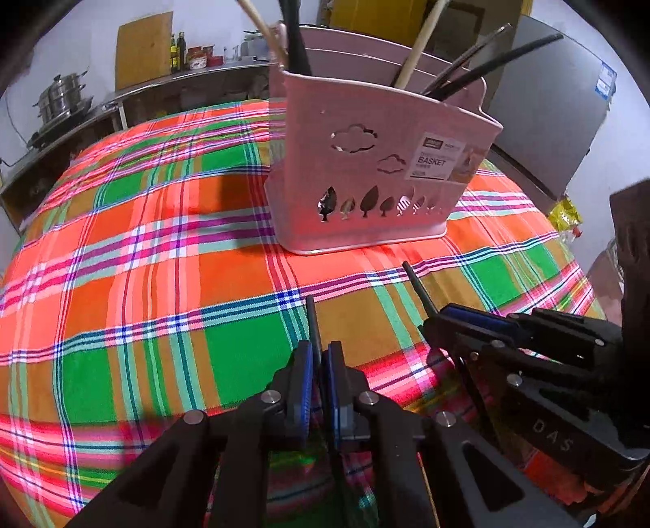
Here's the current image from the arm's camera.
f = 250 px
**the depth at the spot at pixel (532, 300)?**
168mm from the camera.

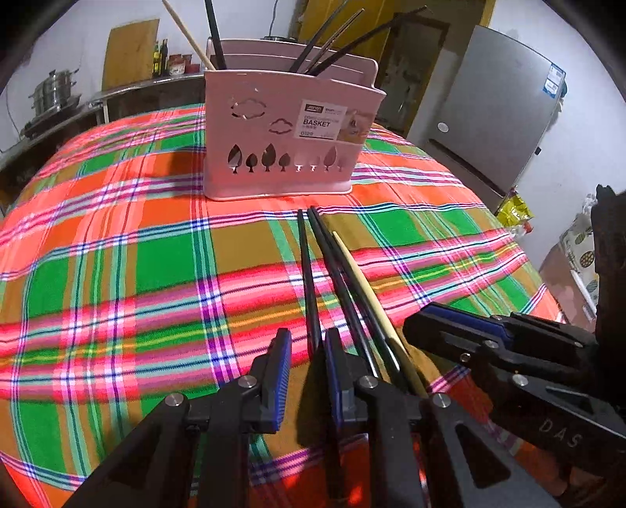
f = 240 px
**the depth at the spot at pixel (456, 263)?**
201mm from the camera.

